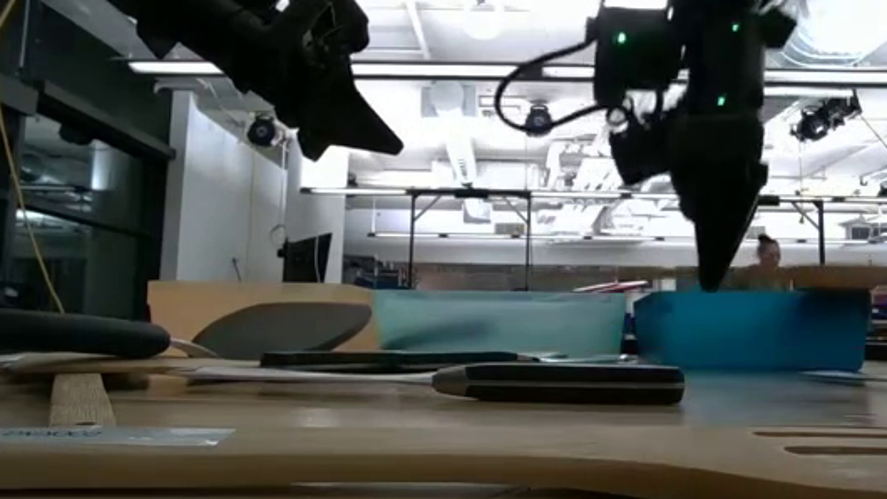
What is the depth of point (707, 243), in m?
0.41
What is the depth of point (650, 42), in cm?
42.2
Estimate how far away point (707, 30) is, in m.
0.42
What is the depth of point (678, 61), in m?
0.43
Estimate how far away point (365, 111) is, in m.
0.44
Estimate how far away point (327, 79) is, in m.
0.42
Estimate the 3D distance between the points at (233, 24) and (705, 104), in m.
0.36
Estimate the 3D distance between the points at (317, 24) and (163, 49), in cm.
17.1
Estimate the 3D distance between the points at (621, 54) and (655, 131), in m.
0.07
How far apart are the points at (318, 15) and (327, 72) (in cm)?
5.9
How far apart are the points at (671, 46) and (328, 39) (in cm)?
27.6
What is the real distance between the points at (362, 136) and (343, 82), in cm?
4.3
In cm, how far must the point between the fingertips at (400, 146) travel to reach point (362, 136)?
3.3
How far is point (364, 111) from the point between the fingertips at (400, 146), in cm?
4.0
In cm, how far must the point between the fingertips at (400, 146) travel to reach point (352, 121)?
4.3
